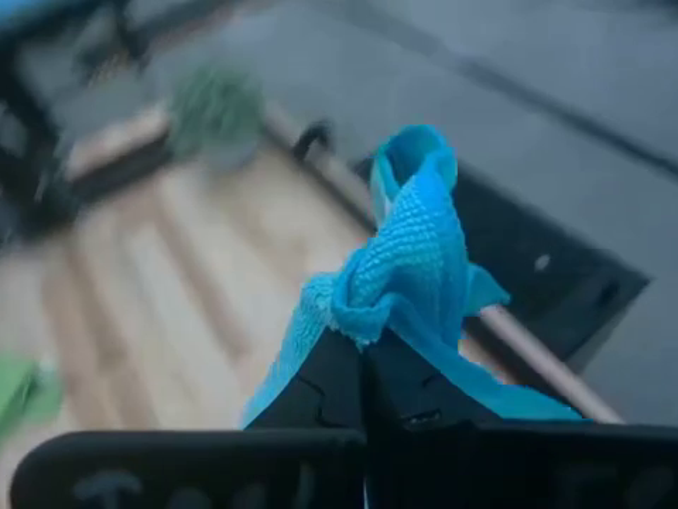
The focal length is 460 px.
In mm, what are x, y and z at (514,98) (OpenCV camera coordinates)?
(791, -709, 2148)

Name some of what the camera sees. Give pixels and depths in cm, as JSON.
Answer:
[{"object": "cloth", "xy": [404, 276], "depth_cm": 10.7}]

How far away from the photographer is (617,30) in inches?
93.26

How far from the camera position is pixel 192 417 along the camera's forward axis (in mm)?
465

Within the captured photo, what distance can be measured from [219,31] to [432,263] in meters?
3.30

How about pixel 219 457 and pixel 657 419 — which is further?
pixel 657 419

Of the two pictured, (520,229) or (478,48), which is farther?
(478,48)

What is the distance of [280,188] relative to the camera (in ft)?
2.17

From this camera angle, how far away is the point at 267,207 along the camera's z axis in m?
0.64

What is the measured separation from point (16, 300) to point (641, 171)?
199.4 cm

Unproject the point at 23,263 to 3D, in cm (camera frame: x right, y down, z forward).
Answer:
(-45.9, 1.3, 62.3)

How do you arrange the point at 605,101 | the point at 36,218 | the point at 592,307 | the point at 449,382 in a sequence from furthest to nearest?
1. the point at 605,101
2. the point at 592,307
3. the point at 36,218
4. the point at 449,382

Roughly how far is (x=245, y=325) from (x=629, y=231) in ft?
5.10

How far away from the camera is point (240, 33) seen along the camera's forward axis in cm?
290.1

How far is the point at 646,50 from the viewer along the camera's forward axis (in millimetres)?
2239

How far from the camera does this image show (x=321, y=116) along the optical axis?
89.00 inches

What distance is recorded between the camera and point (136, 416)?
470 millimetres

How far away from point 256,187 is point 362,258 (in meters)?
0.58
